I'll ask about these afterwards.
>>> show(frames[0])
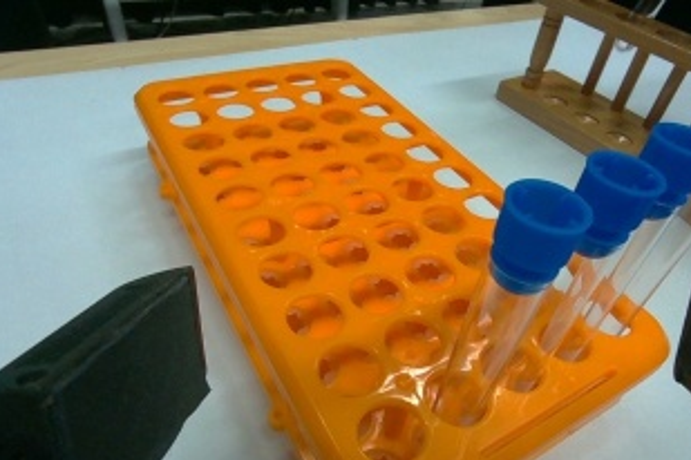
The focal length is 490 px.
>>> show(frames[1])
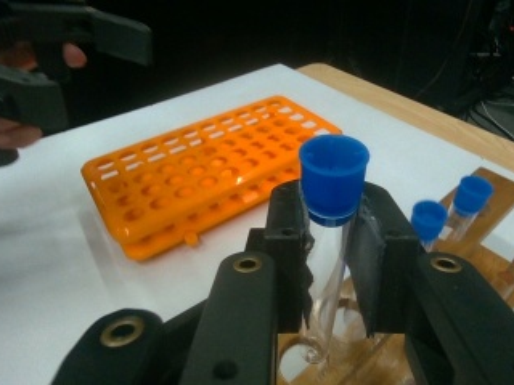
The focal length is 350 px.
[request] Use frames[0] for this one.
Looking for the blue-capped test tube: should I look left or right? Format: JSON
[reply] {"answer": "right"}
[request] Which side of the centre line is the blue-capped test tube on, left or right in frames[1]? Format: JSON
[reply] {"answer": "right"}
